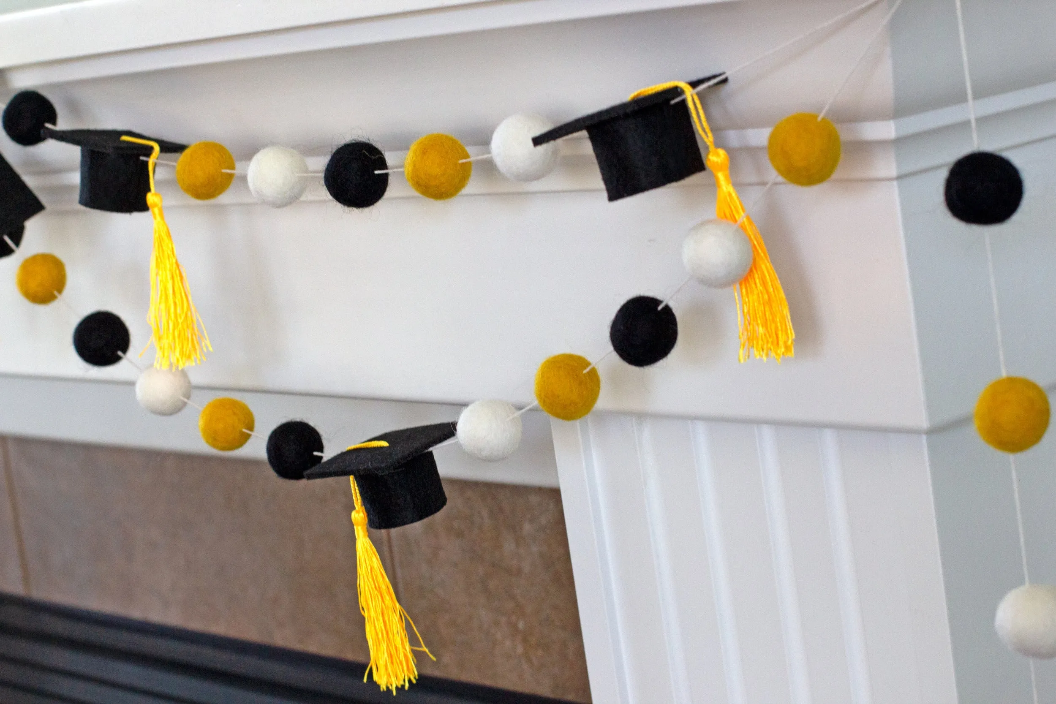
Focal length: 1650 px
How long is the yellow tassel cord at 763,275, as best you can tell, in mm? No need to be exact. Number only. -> 100
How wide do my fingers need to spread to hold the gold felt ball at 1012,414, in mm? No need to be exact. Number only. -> 23
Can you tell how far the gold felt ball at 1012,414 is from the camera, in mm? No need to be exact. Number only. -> 506
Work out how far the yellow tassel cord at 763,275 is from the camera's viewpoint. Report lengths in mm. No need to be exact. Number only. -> 555
